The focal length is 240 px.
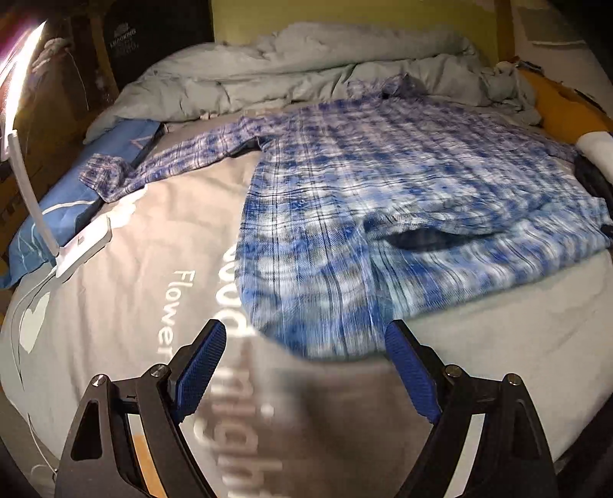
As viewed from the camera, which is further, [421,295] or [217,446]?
[421,295]

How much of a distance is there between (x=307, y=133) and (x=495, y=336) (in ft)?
1.352

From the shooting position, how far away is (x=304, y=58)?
493mm

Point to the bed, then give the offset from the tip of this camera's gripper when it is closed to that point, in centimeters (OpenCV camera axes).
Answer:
[115, 268], offset (-23.3, -2.2, 8.5)

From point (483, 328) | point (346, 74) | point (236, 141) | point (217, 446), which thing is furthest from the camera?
point (346, 74)

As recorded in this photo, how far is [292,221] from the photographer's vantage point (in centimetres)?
21.7

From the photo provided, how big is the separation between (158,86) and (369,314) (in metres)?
0.898

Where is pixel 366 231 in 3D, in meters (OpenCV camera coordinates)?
(0.049, -0.022, 0.191)

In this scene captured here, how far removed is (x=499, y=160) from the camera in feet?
0.904

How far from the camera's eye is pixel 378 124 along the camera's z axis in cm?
40.5

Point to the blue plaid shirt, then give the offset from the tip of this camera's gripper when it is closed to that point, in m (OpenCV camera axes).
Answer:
(383, 200), offset (0.077, -0.093, 0.095)

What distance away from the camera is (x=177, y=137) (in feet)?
1.846

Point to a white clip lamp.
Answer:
(81, 244)

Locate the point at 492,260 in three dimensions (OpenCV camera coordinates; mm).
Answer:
(163, 2, 160)

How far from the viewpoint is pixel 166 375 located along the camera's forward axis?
0.215 feet

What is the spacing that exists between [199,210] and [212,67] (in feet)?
1.965

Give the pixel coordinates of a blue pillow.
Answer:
[57,207]

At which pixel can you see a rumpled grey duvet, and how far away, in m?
(306, 65), 0.510 m

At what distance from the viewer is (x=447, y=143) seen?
317 millimetres

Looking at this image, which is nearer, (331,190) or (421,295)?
(421,295)

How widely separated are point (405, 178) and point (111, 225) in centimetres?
44.5

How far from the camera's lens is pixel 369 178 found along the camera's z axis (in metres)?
0.261
